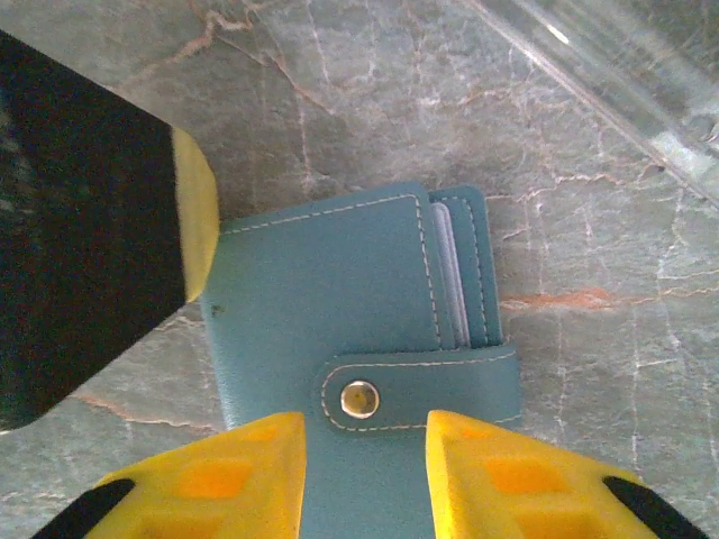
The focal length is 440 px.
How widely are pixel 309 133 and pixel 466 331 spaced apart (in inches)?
2.76

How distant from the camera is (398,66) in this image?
0.118m

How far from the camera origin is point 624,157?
11.0cm

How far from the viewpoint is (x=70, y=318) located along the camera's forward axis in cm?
7.1

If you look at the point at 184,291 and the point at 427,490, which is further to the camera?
the point at 427,490

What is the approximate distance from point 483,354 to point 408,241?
1.34 inches

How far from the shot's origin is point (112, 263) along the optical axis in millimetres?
77

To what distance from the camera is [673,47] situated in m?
0.104

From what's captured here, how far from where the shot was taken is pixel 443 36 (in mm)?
114

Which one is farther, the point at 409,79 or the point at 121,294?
the point at 409,79

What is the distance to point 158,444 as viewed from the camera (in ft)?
0.497

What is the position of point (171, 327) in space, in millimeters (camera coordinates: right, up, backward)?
(-63, -20, -144)

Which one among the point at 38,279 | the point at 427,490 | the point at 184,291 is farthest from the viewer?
the point at 427,490

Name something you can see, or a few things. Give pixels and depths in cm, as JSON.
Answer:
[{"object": "strap", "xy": [449, 376], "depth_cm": 11.0}, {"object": "card holder", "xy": [337, 292], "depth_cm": 11.5}]

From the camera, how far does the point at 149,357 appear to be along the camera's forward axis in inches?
5.79

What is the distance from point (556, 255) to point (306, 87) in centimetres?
8.3

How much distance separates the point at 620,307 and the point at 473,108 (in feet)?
0.214

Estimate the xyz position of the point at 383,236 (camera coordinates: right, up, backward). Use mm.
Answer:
(5, 8, -112)
